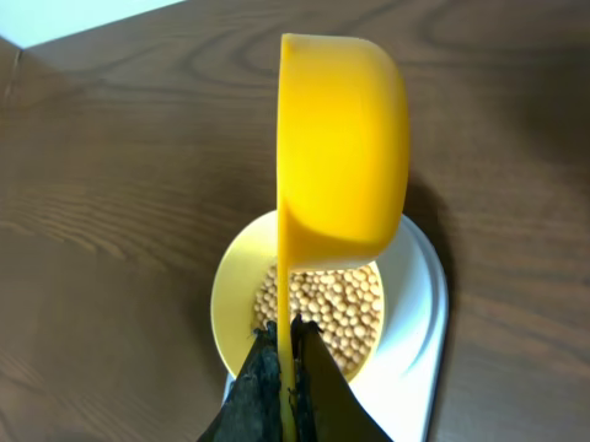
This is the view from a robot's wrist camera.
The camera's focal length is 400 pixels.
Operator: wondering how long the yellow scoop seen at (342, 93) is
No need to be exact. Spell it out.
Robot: six centimetres
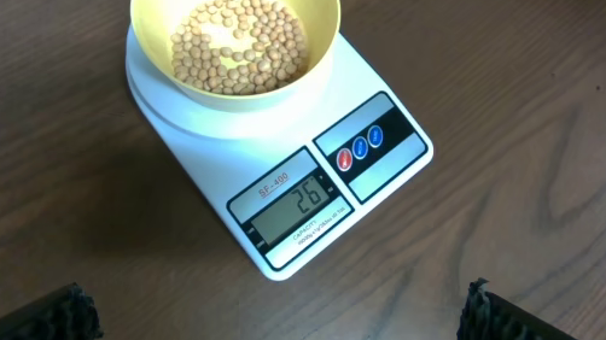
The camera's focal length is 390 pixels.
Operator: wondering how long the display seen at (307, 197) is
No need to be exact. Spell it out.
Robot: five centimetres
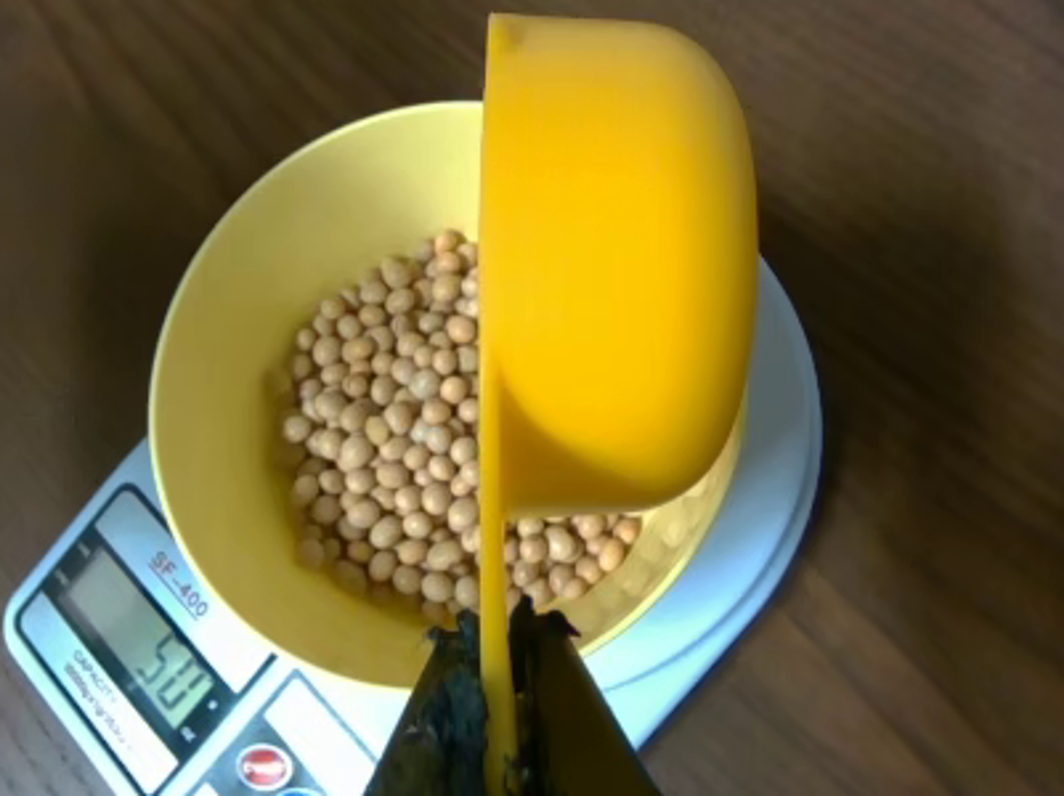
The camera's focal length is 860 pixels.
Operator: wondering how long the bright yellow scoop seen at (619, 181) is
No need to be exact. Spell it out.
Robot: six centimetres
